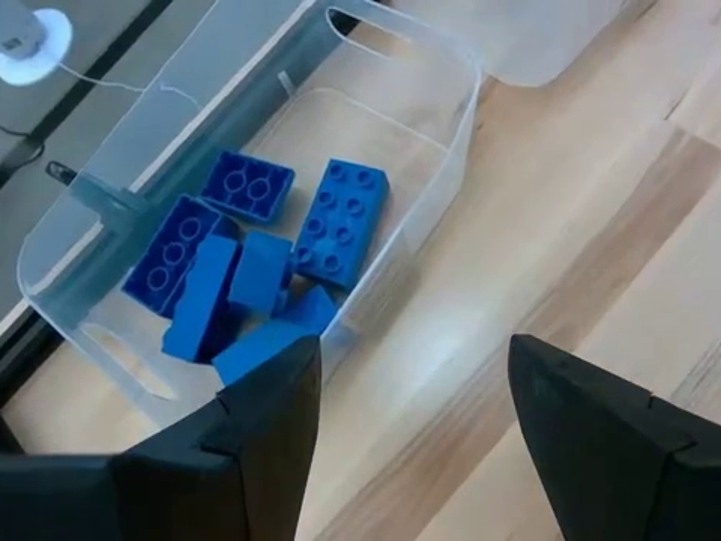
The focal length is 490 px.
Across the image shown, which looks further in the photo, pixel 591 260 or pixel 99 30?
pixel 99 30

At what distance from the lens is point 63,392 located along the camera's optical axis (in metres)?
0.29

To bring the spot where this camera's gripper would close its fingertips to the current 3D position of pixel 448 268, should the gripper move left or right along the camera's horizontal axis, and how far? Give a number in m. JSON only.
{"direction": "right", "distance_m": 0.034}

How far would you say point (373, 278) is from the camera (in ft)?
0.72

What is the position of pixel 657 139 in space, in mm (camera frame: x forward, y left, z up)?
(250, -155, 69)

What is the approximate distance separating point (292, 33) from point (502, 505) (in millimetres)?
270

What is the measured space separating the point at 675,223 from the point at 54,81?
1896mm

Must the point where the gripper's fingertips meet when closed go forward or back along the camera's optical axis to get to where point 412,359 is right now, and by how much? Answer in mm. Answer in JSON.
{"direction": "forward", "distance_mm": 138}

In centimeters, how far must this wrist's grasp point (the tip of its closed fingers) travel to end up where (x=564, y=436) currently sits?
3.7

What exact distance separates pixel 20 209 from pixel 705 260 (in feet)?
5.77

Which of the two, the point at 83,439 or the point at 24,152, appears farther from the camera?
the point at 24,152

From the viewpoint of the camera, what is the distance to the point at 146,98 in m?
0.24

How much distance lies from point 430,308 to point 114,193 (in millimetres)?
188

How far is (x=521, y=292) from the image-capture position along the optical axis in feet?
0.80

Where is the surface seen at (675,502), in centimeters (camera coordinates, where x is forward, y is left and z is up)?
(5.6, -3.7, -2.7)

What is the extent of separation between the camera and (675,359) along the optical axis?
0.720 ft

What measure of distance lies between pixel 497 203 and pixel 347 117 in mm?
105

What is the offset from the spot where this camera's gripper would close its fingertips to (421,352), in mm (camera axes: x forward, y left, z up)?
(138, -19, -22)

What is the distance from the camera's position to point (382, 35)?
308 millimetres

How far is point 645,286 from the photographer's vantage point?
231 mm

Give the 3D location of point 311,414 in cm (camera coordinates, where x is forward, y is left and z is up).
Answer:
(9.3, 0.9, -2.7)

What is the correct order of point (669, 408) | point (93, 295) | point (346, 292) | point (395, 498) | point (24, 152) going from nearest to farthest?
point (669, 408), point (395, 498), point (346, 292), point (93, 295), point (24, 152)

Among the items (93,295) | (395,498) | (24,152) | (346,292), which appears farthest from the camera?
(24,152)

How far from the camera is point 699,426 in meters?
0.06

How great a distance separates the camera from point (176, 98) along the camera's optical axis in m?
0.26

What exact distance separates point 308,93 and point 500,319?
18.0cm

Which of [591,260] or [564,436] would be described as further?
[591,260]
